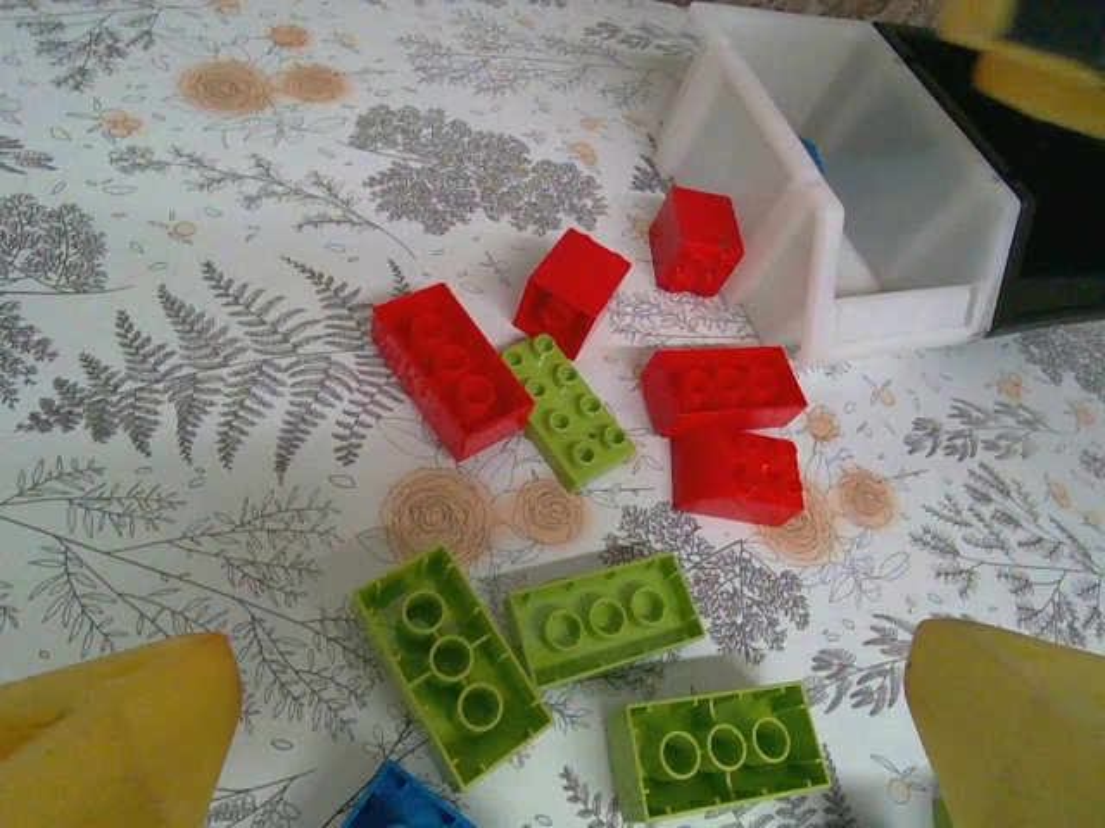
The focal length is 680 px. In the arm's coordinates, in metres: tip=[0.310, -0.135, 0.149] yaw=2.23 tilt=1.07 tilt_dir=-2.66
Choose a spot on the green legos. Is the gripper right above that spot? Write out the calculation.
Green legos: at (605, 616)
Where the gripper would land: (450, 763)
Error right in the picture ≈ 0.050 m
Error up in the picture ≈ 0.048 m
Picture right, in the arm's axes = (cos(yaw), sin(yaw)) = (cos(2.23), sin(2.23)) = (-0.612, 0.790)
Picture up, in the arm's axes = (-sin(yaw), cos(yaw)) = (-0.790, -0.612)
Move = error right × picture right + error up × picture up = 0.050 × (-0.612, 0.790) + 0.048 × (-0.790, -0.612) = (-0.069, 0.010) m
New position = tip + move = (0.310, -0.135) + (-0.069, 0.010) = (0.241, -0.125) m
Distance to move = √((-0.069)² + 0.010²) = 0.070 m
Lined up (within 0.02 m)? 0.070 ≥ 0.02, so no
